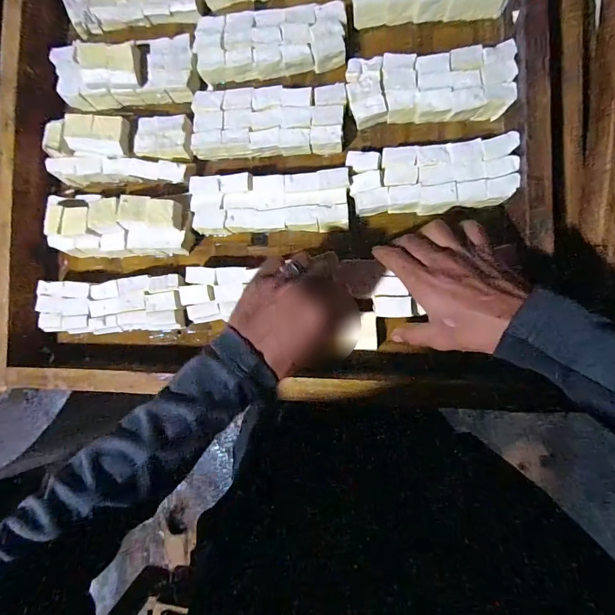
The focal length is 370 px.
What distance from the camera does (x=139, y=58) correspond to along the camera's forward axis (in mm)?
420

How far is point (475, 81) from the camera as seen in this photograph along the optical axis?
380 millimetres

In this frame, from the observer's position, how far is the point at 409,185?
38.7 cm

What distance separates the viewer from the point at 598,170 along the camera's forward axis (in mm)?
375

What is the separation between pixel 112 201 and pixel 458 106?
382 millimetres

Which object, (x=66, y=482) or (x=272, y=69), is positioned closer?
(x=66, y=482)

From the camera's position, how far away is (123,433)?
0.274 m

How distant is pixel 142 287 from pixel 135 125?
0.191 meters

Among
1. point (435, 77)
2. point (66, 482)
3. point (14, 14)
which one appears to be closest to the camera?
point (66, 482)

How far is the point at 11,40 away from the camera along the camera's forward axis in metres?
0.423

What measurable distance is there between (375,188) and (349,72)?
0.136 metres

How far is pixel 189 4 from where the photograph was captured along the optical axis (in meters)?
0.434

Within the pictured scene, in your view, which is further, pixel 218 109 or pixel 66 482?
pixel 218 109

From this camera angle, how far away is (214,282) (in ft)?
1.340

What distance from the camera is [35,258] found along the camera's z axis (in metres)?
0.449

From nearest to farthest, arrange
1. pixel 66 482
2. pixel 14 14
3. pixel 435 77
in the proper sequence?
pixel 66 482 < pixel 435 77 < pixel 14 14

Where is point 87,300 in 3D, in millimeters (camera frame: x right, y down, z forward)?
(-253, -8, 421)

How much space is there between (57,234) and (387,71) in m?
0.410

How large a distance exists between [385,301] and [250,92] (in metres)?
0.277

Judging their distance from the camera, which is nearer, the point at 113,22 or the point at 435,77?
the point at 435,77

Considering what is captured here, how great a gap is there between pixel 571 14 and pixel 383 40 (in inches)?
8.33

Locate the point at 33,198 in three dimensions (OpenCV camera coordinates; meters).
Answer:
(-0.337, -0.134, 0.444)

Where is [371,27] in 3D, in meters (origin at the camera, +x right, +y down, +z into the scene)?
(0.074, -0.325, 0.425)
